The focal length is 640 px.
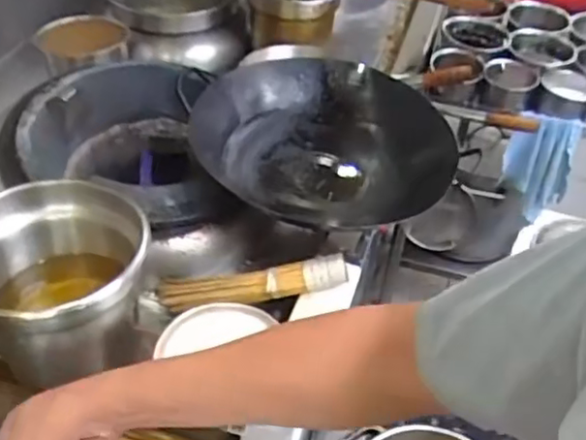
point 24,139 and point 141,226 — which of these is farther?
point 24,139

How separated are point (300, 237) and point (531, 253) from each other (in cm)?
70.0

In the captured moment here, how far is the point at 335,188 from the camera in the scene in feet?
3.587

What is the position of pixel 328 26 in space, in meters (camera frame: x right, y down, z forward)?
(0.084, -0.450, 1.490)

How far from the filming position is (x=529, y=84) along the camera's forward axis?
128.2 centimetres

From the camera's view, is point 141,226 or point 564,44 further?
point 564,44

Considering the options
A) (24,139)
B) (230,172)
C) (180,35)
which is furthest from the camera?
(180,35)

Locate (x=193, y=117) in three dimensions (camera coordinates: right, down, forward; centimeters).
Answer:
(-15.7, -16.1, 101.4)

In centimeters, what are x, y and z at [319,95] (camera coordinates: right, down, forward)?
(4.8, -22.6, 116.3)

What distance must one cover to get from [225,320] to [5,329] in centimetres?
27.0

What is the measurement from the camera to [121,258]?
0.921 m

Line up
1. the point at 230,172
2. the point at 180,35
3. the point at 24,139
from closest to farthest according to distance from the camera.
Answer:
the point at 230,172 < the point at 24,139 < the point at 180,35

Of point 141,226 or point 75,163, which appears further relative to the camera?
point 75,163

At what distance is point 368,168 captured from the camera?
3.331ft

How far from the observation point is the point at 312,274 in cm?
95.5

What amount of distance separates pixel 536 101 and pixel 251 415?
3.324 ft

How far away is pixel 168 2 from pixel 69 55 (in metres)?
0.245

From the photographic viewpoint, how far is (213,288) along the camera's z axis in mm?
969

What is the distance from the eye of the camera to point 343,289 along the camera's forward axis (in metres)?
1.001

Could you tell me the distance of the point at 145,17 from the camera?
1.440 m

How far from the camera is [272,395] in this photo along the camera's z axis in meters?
0.506

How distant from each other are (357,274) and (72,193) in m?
0.439

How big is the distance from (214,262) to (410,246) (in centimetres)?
71.8
